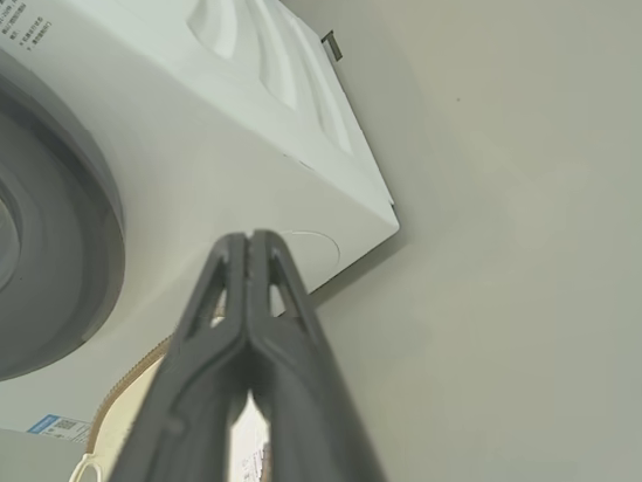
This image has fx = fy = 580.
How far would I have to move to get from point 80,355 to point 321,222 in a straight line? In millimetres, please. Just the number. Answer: 329
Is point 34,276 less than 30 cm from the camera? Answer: nope
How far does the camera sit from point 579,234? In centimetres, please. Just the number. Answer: 52.7
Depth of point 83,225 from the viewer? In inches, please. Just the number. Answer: 18.1
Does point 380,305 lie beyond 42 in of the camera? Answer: nope
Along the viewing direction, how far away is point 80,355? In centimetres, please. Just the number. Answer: 66.9
